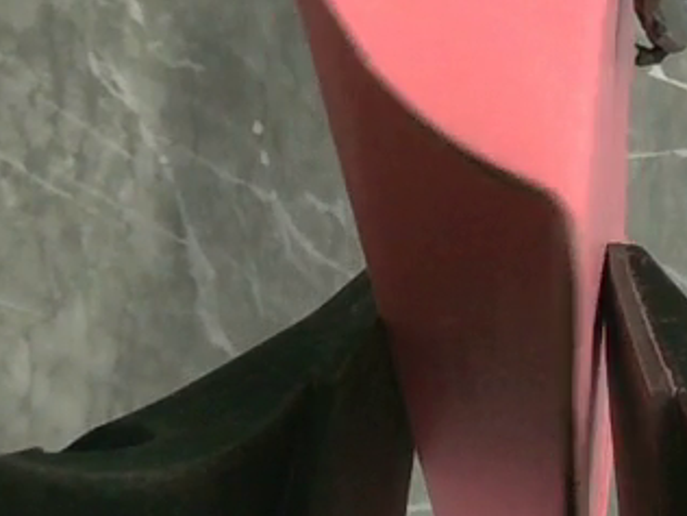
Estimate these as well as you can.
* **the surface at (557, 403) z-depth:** 109 millimetres
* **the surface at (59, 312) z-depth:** 296 millimetres
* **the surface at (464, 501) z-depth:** 135 millimetres
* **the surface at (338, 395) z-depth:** 97 millimetres
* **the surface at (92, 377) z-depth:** 304 millimetres
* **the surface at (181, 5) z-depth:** 305 millimetres
